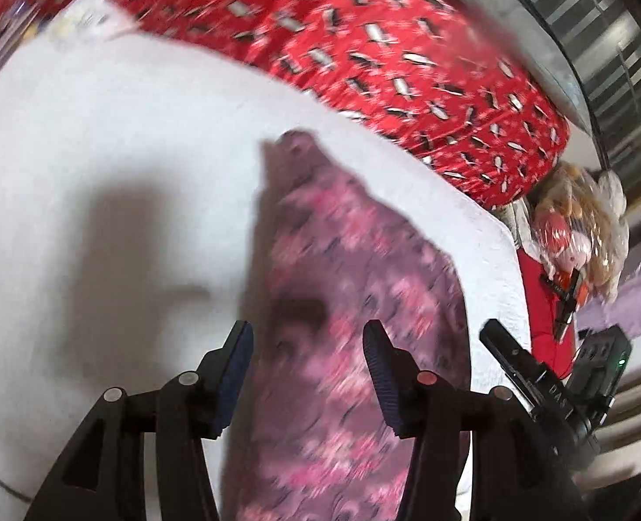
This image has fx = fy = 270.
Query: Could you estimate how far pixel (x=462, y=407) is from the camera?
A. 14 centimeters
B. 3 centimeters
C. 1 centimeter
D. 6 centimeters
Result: D. 6 centimeters
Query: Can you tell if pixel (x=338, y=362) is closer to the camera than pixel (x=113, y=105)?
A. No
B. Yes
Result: B. Yes
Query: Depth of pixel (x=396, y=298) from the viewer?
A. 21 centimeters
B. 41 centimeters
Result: A. 21 centimeters
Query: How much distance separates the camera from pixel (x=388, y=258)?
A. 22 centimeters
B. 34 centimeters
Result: A. 22 centimeters
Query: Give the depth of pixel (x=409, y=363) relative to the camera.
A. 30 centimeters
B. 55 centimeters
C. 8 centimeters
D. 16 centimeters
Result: C. 8 centimeters
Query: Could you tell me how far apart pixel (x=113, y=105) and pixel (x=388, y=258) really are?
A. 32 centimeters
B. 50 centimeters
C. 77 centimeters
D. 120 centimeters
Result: A. 32 centimeters
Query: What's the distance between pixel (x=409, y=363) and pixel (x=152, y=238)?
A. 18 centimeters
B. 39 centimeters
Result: A. 18 centimeters
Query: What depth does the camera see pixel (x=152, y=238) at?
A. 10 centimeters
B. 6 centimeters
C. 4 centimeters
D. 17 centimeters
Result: D. 17 centimeters
